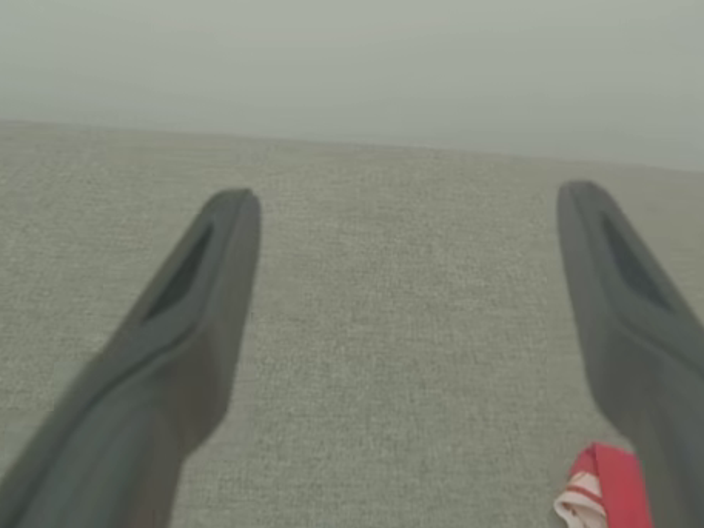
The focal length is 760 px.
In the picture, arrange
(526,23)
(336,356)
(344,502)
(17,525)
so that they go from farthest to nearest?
1. (526,23)
2. (336,356)
3. (344,502)
4. (17,525)

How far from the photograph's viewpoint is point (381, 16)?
24.18 inches

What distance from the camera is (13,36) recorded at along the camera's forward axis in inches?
25.26

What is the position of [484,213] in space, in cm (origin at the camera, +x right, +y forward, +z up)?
(7.6, 43.3, 3.0)

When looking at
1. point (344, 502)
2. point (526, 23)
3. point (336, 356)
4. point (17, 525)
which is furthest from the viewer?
point (526, 23)

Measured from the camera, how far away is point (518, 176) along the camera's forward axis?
0.476m

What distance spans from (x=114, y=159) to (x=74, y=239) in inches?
3.57

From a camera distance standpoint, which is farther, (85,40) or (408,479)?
(85,40)

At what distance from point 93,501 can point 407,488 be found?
23.2cm

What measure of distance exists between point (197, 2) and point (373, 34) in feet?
0.479

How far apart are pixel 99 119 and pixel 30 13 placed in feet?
0.343

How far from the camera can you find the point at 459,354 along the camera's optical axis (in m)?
0.339

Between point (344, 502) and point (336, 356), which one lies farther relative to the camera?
point (336, 356)

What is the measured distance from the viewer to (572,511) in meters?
0.278

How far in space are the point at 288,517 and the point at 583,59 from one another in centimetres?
49.7

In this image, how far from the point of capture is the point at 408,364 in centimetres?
33.4

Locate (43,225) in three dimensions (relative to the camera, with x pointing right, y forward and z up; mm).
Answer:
(-155, 404, 21)

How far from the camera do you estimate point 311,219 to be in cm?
42.1

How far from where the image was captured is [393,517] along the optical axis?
0.280 metres

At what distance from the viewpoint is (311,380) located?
32.6 centimetres

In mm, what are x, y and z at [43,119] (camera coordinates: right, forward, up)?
(-270, 687, 130)

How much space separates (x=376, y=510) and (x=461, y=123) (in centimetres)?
45.7

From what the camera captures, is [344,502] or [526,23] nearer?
[344,502]
